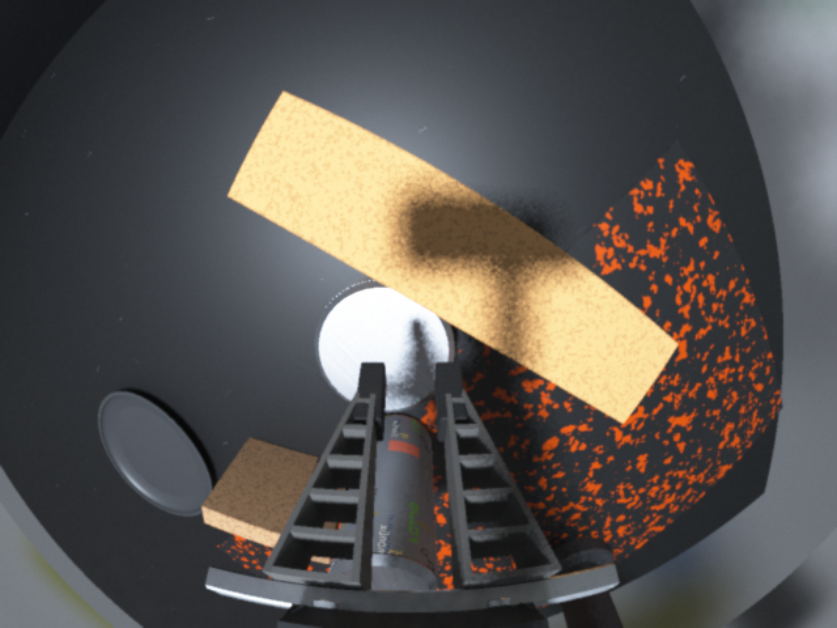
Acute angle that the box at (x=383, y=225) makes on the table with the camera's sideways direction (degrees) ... 31
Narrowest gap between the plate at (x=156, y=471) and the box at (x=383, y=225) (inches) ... 8
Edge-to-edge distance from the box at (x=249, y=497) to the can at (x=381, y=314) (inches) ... 3
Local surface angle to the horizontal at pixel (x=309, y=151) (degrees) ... 0
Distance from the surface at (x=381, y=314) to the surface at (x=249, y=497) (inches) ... 6
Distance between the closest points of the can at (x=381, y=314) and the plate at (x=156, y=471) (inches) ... 6
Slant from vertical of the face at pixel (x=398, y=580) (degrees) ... 90
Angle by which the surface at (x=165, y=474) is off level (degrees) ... 0
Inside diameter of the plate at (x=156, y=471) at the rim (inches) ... 6
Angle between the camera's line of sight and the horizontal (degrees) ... 75
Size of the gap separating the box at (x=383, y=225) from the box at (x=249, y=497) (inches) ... 7
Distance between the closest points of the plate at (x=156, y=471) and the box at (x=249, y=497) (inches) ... 2
